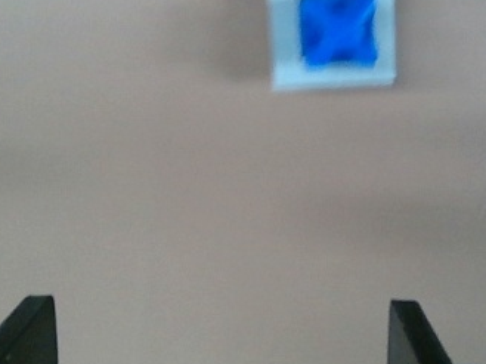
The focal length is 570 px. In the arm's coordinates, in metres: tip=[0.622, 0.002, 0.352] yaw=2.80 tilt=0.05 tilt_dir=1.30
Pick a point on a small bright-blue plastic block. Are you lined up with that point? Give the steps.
Small bright-blue plastic block: at (336, 17)
Where the gripper would land: (257, 91)
Gap right in the picture: about 0.060 m
Gap up in the picture: about 0.067 m
Picture right, in the arm's axes = (cos(yaw), sin(yaw)) = (cos(2.80), sin(2.80)) = (-0.942, 0.335)
Picture up, in the arm's axes = (-sin(yaw), cos(yaw)) = (-0.335, -0.942)
Move = gap right * picture right + gap up * picture up = 0.060 * (-0.942, 0.335) + 0.067 * (-0.335, -0.942) = (-0.079, -0.043) m
New position = tip + move = (0.622, 0.002) + (-0.079, -0.043) = (0.543, -0.041) m
Length of the move = sqrt((-0.079)^2 + (-0.043)^2) = 0.090 m
Lined up (within 0.02 m)? 0.090 >= 0.02, so no
